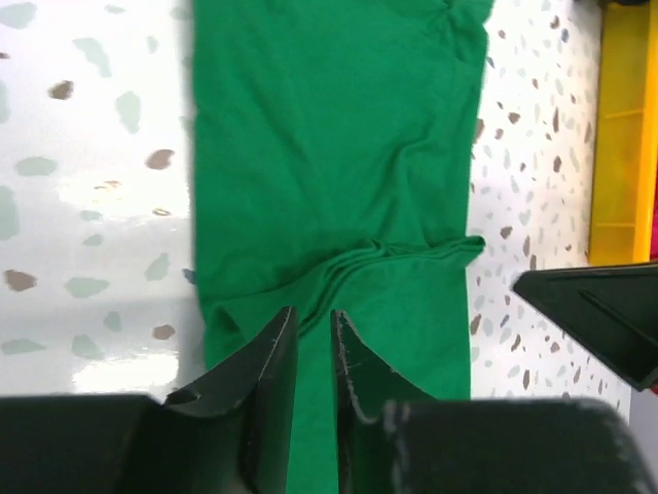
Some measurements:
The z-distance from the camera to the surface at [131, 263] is 195 mm.
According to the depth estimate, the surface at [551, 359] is 440 mm from the camera.
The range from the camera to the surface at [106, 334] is 190 mm.
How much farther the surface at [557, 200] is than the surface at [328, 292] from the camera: 194 mm.
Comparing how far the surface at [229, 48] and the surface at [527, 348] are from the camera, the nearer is the surface at [229, 48].
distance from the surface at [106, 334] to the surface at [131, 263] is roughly 36 mm
